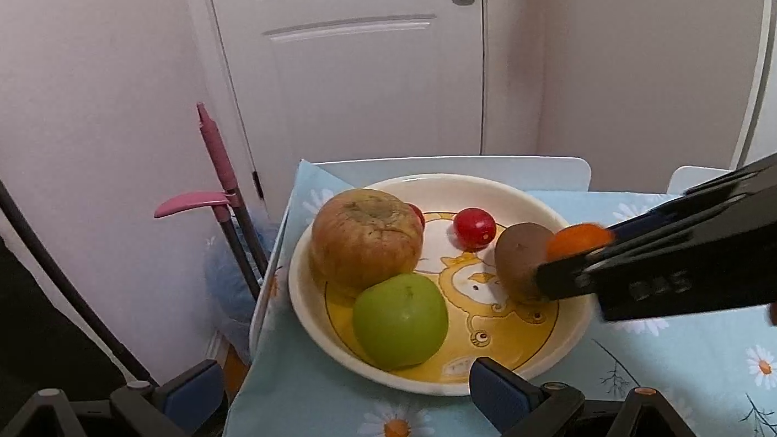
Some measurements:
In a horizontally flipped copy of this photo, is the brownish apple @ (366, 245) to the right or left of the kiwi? Right
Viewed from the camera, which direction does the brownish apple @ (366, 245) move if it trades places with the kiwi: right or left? Right
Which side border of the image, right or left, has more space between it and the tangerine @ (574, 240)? Left
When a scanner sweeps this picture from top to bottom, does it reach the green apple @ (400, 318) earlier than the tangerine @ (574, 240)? No
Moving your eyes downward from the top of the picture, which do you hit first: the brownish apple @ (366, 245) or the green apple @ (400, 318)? The brownish apple
